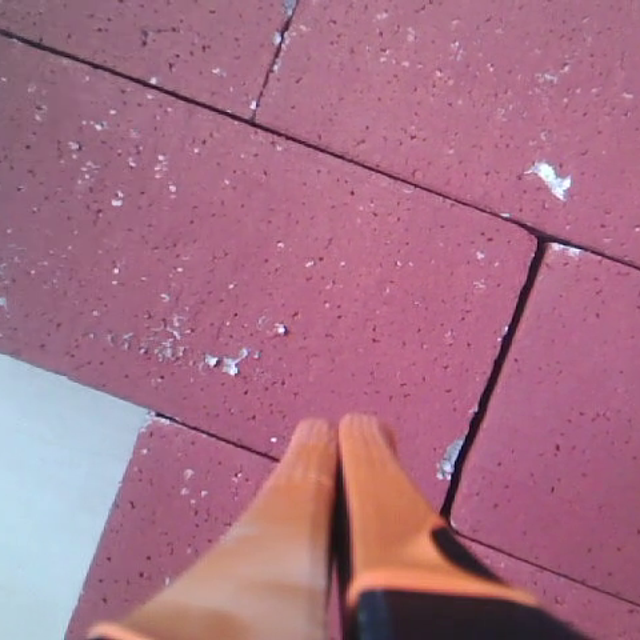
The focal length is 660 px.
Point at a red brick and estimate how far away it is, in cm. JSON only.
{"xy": [242, 232], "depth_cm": 26.1}
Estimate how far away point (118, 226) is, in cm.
26.2
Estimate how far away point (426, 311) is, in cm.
25.8
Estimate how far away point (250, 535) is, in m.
0.078
